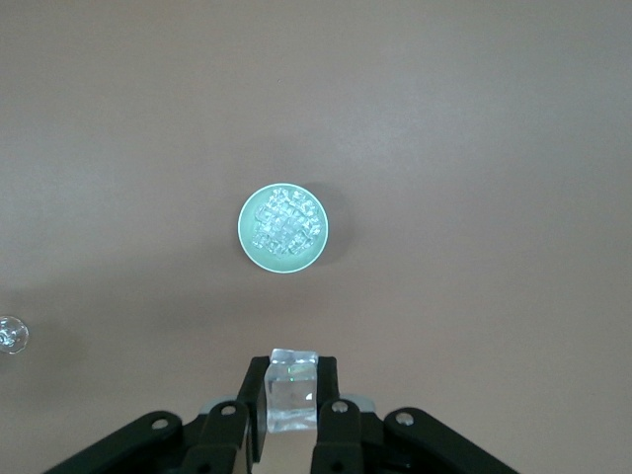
point (70, 385) z distance from camera:
67.8 centimeters
camera depth of point (107, 143):
61.0 centimeters
point (86, 357) depth value:
66.9 centimeters
camera depth of point (445, 371):
64.6 centimeters
point-to-point distance point (70, 385)–point (445, 371):
66.2 centimeters
point (171, 95) distance from lens:
59.5 centimeters
point (87, 41) observed depth:
58.8 centimeters
point (517, 334) depth from viewpoint:
63.1 centimeters
